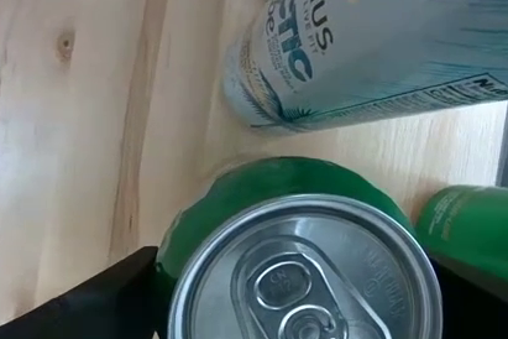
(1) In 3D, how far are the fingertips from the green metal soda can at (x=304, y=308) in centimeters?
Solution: 2.8
